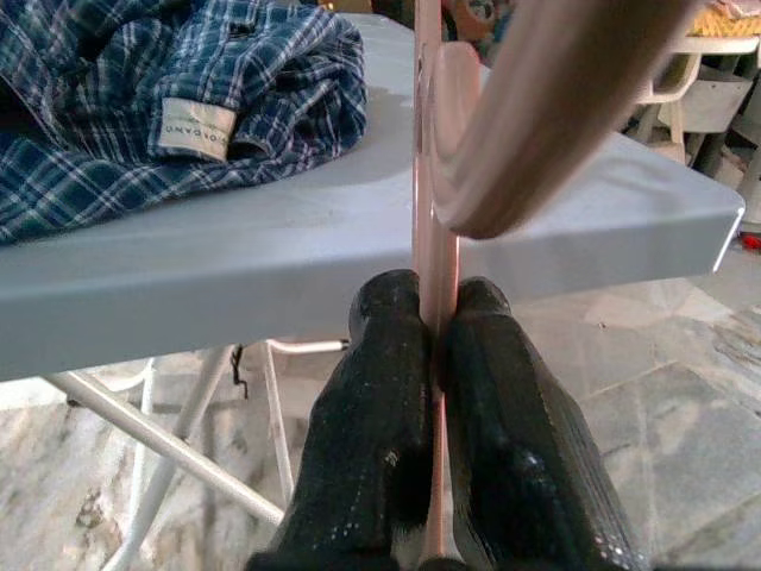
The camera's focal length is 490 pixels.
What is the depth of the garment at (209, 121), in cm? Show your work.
True size ≈ 15.4 cm
Endpoints: (36, 121), (365, 121)
Size in pixels = 365 - 36 = 329 px
Depth = focal length · true size / size in pixels = 490 · 15.4 / 329 = 22.9 cm
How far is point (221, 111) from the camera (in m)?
0.22
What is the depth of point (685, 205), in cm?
25.2
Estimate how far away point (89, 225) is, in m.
0.20
